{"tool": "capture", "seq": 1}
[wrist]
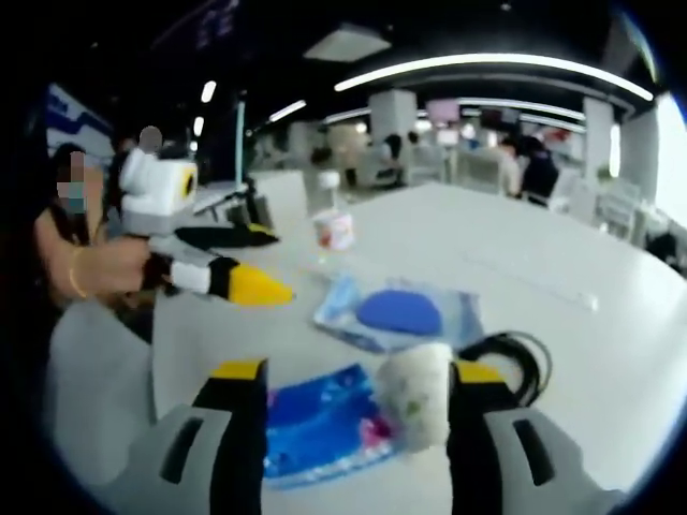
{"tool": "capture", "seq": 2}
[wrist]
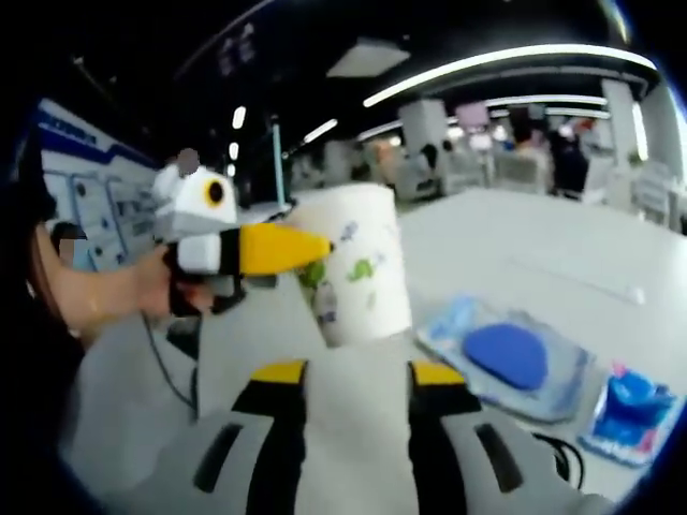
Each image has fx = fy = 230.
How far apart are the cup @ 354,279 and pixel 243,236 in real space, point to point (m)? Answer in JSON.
{"value_m": 0.06}

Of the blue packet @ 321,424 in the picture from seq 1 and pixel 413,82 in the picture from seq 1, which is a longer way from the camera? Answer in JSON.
{"value": "pixel 413,82 in the picture from seq 1"}

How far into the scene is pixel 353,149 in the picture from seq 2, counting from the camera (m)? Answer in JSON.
{"value_m": 4.65}

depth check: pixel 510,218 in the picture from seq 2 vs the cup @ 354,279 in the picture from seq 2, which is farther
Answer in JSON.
{"value": "pixel 510,218 in the picture from seq 2"}

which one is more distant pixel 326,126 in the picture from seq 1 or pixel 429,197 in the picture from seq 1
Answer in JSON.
{"value": "pixel 326,126 in the picture from seq 1"}

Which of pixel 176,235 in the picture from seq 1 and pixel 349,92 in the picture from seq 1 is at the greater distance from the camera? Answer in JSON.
{"value": "pixel 349,92 in the picture from seq 1"}

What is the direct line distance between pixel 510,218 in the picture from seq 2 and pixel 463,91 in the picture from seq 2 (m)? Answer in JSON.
{"value_m": 5.07}

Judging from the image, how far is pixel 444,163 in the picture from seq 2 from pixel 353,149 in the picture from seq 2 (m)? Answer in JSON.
{"value_m": 2.77}

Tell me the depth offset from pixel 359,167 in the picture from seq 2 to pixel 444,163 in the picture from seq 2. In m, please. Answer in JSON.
{"value_m": -2.21}

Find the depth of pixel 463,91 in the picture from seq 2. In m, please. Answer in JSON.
{"value_m": 3.52}

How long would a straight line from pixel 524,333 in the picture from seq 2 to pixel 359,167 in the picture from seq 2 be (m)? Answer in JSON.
{"value_m": 4.97}

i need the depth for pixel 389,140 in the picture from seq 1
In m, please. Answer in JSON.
{"value_m": 2.68}

